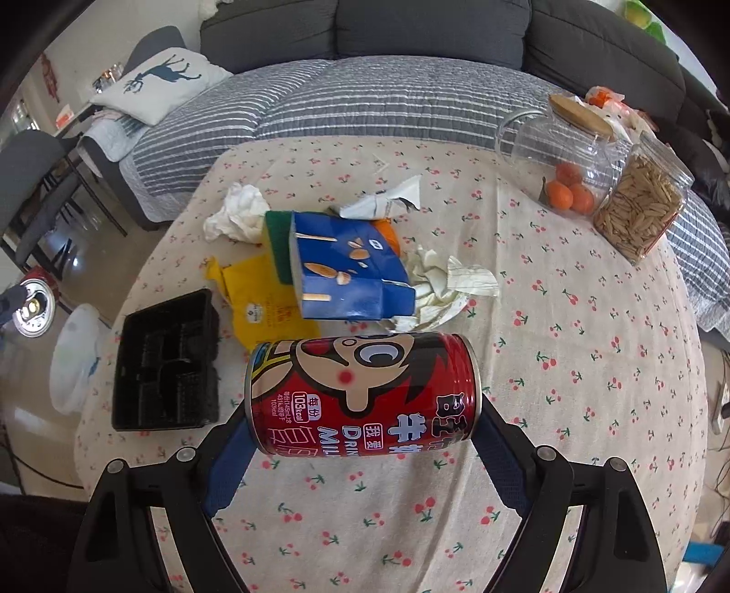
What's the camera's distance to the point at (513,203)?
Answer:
About 10.6 inches from the camera.
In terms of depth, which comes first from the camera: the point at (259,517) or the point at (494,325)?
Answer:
the point at (259,517)
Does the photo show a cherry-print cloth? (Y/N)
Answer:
Y
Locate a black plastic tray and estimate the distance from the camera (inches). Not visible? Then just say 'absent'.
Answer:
(167,365), 7.4 inches
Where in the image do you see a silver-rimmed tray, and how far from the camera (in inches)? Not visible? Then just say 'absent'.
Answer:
absent
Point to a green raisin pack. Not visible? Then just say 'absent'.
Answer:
absent
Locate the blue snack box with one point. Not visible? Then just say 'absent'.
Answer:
(346,273)
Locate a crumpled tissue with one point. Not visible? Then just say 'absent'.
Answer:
(235,211)
